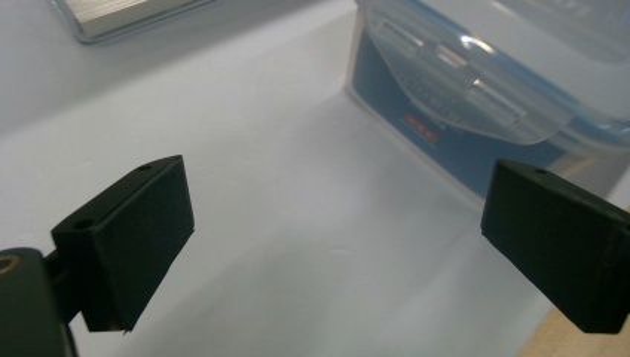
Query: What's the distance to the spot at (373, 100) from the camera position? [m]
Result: 0.173 m
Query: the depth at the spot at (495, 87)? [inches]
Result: 4.3 in
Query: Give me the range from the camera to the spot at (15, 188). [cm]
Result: 14.2 cm
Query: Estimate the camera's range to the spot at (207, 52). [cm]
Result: 19.5 cm
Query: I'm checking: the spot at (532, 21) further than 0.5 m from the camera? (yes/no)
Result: No
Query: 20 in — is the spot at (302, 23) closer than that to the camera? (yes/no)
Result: Yes
